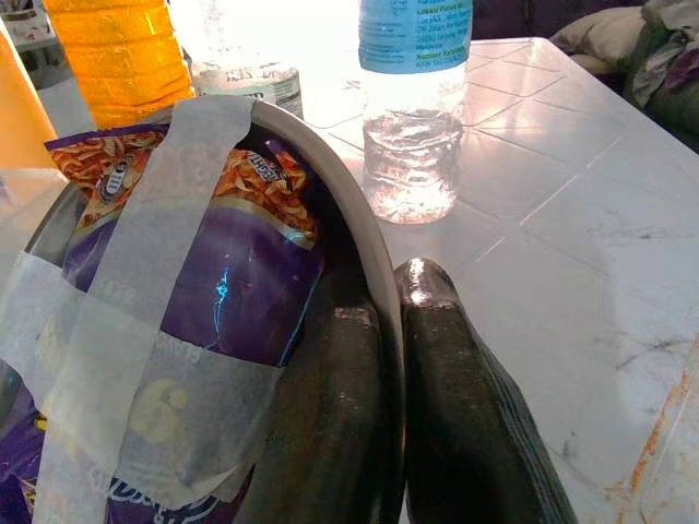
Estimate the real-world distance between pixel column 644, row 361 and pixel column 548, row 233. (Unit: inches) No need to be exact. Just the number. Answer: 4
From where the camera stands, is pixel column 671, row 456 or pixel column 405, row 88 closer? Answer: pixel column 671, row 456
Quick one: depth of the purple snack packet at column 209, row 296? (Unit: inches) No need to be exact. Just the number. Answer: 4
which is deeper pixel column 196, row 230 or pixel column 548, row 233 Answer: pixel column 548, row 233
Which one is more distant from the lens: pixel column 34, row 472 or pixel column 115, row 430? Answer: pixel column 34, row 472
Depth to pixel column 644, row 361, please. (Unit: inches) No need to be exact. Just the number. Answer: 7
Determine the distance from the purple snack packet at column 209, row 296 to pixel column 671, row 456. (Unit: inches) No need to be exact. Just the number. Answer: 6
